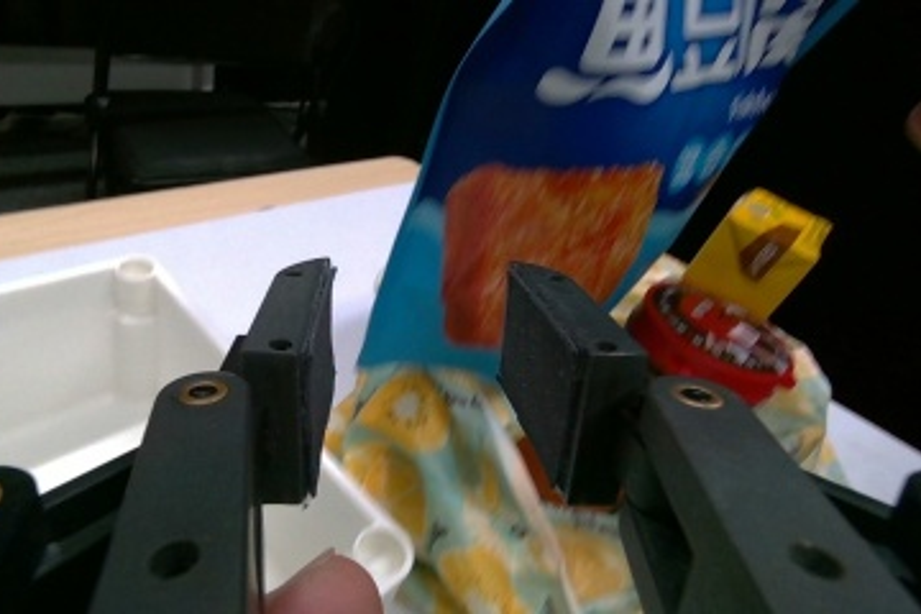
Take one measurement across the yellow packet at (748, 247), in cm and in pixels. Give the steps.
Actual span: about 4.2 cm
Edges: (720, 226), (797, 284)
Apparent span = sqrt((797 - 720)^2 + (284 - 226)^2) = 96 px
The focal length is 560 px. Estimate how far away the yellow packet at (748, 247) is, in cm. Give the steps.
Depth = focal length * actual span / apparent span = 560 * 4.2 / 96 = 24.5 cm
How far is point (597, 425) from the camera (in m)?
0.079
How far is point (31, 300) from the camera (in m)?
0.240
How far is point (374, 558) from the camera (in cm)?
17.4
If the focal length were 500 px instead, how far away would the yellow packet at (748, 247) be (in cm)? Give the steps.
Depth = focal length * actual span / apparent span = 500 * 4.2 / 96 = 21.9 cm
